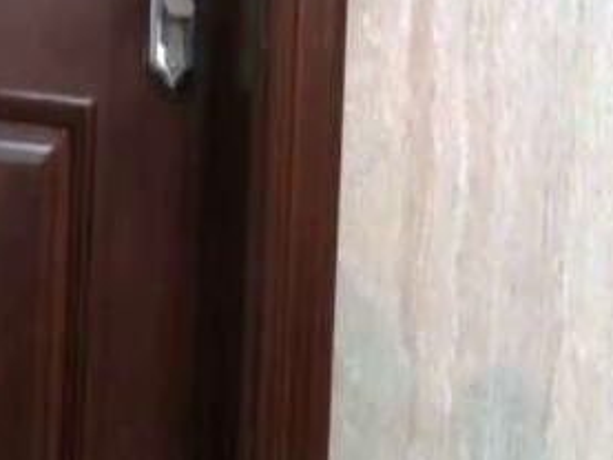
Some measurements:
which is deeper the point at column 563, row 16 or the point at column 111, row 7
=> The point at column 563, row 16.
is the camera less than 1600 mm away from the point at column 567, row 107
Return a boolean.
=> True
what depth is the point at column 151, row 116 at
=> Approximately 658 mm.
